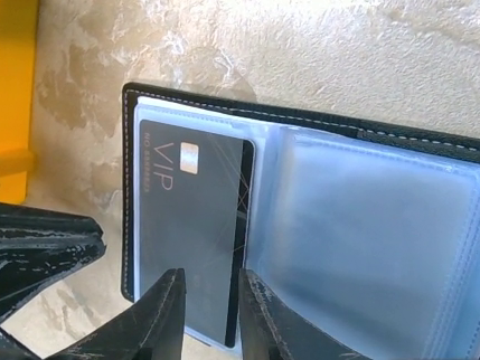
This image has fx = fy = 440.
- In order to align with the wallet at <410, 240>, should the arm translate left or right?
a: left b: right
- b
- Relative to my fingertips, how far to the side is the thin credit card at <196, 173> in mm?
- left: 5 millimetres
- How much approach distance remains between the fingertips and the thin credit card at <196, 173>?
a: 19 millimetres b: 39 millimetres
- b
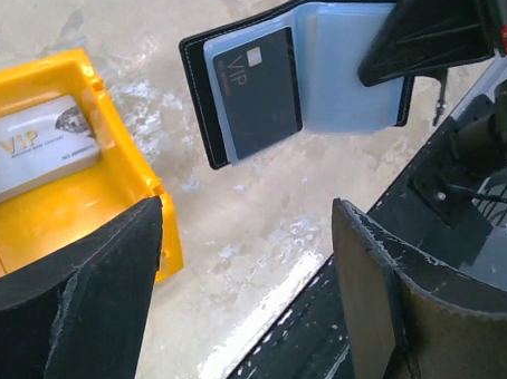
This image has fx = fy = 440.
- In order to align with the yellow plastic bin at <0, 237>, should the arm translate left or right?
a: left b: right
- a
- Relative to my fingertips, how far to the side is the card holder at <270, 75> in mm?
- right: 10 millimetres
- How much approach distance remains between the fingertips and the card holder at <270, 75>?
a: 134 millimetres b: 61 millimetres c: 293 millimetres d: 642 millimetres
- a
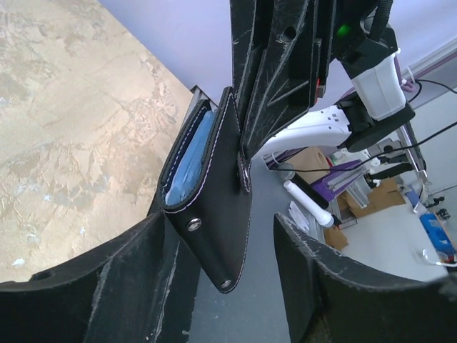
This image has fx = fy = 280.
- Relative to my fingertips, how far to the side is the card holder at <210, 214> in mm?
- left: 2 millimetres
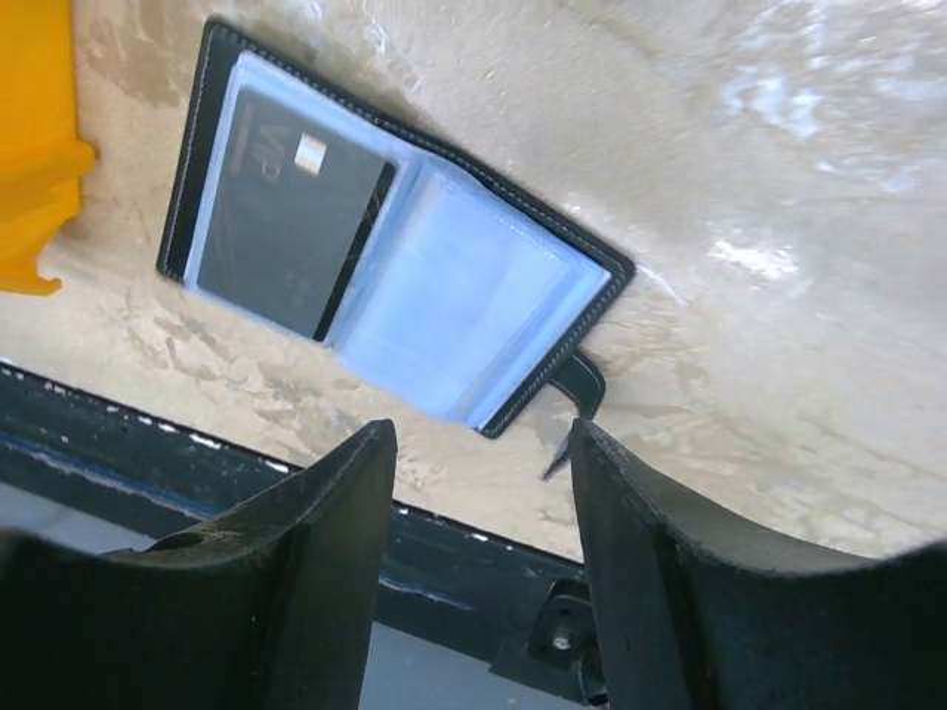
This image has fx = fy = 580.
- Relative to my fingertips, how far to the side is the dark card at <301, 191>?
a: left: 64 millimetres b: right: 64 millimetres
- a
